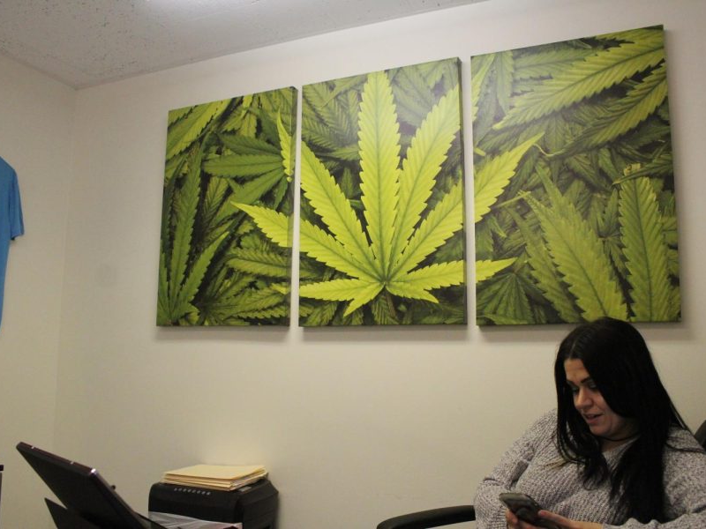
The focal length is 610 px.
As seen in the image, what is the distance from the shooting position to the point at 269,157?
2.82 m

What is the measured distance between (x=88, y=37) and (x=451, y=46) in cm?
172

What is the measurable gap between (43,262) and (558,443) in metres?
2.75

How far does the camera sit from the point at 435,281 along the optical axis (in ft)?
7.94

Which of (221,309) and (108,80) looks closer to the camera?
(221,309)

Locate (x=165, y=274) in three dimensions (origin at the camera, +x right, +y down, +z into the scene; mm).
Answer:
(-917, 50, 2990)

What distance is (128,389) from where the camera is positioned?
3074 millimetres

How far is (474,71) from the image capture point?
2466mm

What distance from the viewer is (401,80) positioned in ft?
8.53

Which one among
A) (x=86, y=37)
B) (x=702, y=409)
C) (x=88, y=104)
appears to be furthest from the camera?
(x=88, y=104)

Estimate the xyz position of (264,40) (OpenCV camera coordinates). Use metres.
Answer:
(-0.43, -1.08, 2.94)

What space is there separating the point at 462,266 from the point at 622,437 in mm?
933

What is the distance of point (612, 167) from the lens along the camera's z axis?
86.1 inches

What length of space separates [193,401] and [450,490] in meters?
1.29

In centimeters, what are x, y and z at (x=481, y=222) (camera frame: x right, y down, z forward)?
(50, -16, 237)

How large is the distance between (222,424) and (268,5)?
1.88m

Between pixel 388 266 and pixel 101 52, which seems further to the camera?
pixel 101 52

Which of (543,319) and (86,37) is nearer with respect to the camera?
(543,319)

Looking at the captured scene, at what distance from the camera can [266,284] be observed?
2.75 m

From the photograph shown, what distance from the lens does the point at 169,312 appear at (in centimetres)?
296

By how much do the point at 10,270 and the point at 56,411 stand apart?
79 centimetres

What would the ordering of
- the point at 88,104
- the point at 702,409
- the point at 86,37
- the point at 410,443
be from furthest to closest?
the point at 88,104, the point at 86,37, the point at 410,443, the point at 702,409

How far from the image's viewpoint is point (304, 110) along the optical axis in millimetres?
2795
